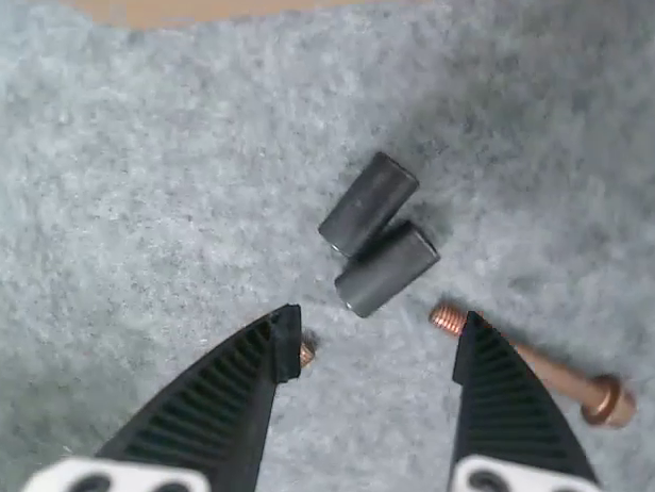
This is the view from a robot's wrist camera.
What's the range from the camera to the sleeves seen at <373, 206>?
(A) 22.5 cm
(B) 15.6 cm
(B)
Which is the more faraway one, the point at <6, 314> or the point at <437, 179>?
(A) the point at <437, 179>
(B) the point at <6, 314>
(B)
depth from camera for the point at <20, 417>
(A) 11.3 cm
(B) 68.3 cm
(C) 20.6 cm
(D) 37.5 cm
(C)
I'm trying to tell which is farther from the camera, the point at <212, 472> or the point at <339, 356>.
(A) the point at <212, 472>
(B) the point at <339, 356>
(B)
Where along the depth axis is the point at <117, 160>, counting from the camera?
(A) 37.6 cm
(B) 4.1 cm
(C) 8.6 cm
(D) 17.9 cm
(D)
